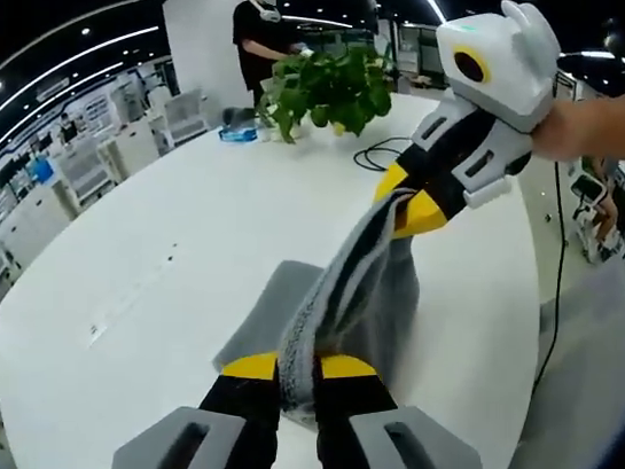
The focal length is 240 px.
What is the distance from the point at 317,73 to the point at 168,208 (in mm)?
489

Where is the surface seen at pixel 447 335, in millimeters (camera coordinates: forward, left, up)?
(248, -168, -122)

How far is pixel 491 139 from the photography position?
0.127 meters

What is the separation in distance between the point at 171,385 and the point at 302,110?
0.621 meters

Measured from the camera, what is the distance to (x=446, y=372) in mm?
213

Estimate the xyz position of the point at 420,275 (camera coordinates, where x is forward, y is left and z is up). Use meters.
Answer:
(0.320, -0.154, -0.058)

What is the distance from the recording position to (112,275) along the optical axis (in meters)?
0.354

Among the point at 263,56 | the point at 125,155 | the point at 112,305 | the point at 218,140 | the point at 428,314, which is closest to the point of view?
the point at 428,314

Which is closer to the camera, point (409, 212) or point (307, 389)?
point (307, 389)

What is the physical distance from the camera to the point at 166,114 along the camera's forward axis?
2.010 meters

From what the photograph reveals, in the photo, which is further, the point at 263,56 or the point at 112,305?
the point at 263,56

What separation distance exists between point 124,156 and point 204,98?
1095 millimetres

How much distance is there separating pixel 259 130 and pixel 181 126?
81.27 inches

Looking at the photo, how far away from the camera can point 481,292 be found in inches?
11.17

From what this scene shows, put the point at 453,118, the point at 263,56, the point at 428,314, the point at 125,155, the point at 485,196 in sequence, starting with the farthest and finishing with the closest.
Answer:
the point at 125,155 > the point at 263,56 > the point at 428,314 > the point at 453,118 > the point at 485,196

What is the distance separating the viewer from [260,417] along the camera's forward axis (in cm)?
5.8

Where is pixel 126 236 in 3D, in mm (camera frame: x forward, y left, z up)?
(441, 427, -1)

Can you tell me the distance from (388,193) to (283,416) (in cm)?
23.3

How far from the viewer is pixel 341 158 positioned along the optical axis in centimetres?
61.0

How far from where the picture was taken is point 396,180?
177mm

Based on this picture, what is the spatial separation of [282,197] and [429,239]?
11.49 inches

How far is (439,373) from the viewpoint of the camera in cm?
21.4

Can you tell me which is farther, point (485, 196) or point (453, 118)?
point (453, 118)
